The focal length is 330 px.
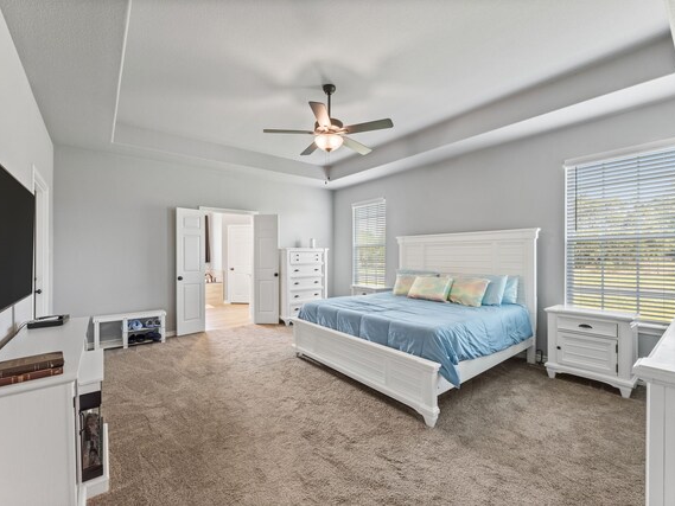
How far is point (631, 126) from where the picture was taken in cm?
319

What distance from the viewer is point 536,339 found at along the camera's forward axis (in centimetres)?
379

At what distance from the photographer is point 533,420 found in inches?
98.4

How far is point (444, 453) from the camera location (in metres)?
2.08

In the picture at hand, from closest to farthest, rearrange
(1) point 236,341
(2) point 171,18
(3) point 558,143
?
(2) point 171,18 < (3) point 558,143 < (1) point 236,341

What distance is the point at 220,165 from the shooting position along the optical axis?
504 cm

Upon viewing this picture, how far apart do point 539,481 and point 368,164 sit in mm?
4460

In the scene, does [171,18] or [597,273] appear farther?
[597,273]

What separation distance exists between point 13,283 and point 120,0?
166 cm

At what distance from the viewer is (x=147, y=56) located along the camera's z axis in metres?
2.69

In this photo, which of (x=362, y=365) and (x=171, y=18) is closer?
(x=171, y=18)

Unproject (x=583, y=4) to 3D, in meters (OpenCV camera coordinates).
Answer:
(1.63, -1.66, 2.21)

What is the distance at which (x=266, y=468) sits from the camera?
1.92m

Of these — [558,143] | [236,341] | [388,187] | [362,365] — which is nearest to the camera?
[362,365]

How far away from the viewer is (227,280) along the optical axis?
8.48 metres

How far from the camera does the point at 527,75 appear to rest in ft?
10.1

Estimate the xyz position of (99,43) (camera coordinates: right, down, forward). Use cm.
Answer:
(-158, -139, 211)

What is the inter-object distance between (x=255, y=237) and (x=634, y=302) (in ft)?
16.8

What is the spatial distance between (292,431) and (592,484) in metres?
1.79

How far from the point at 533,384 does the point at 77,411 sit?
11.6ft

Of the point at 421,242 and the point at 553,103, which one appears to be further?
the point at 421,242

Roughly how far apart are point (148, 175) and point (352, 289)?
3.80m

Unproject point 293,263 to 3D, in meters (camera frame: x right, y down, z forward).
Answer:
(-0.80, 0.19, 5.85)
